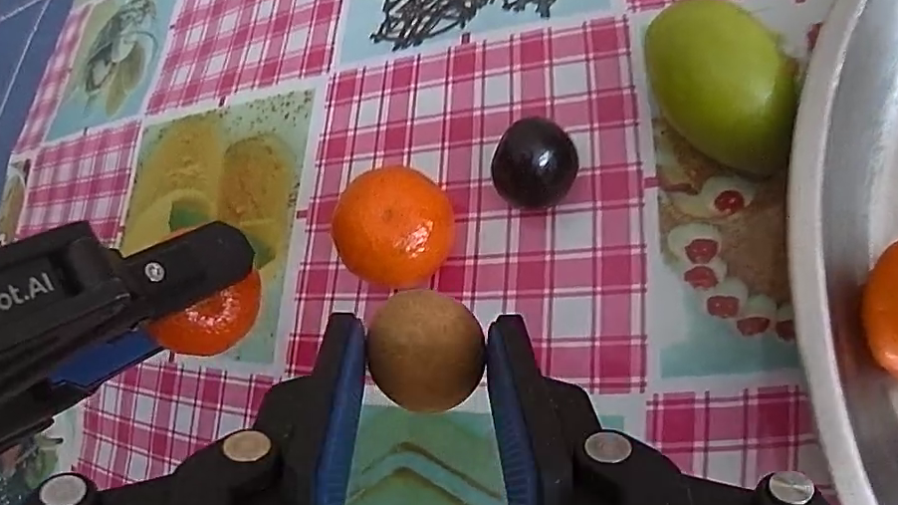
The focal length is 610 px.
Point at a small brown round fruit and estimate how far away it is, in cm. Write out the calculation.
Position in the image: (426, 341)
Endpoints: (425, 289), (425, 411)
Size in the image = 411 - 289 = 122 px
Physical size ~ 2.5 cm
Distance from the camera = focal length * physical size / size in the image = 610 * 2.5 / 122 = 12.5 cm
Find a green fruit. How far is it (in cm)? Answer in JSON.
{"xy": [725, 85], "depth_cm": 14.1}
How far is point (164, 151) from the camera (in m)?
0.286
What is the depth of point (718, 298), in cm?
15.1
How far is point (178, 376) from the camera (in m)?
0.226
